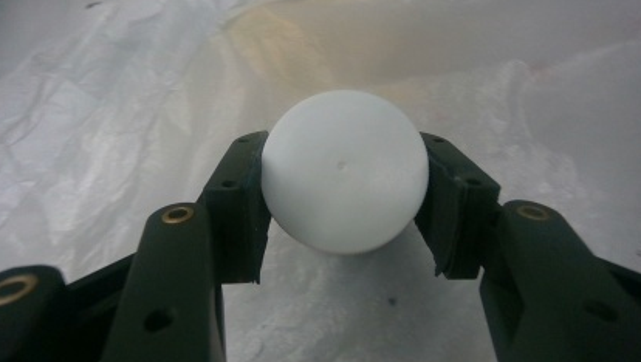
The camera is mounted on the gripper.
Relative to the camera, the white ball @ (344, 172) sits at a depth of 8.2 centimeters.
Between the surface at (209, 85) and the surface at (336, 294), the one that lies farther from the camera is the surface at (209, 85).
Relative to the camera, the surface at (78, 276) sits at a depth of 16.0 centimeters.
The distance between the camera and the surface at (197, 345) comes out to 4.6 centimeters.
